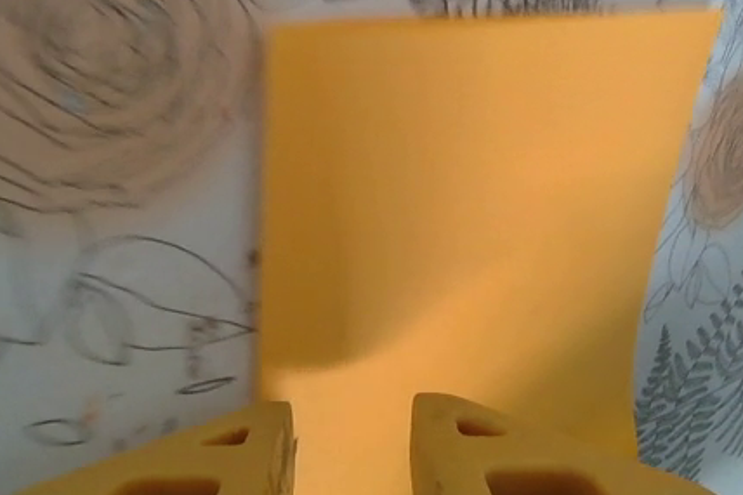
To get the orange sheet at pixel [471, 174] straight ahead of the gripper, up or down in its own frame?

Move the gripper up.

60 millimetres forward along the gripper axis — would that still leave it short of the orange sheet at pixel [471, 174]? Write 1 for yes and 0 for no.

0

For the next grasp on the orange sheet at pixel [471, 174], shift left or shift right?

Confirmed: right.

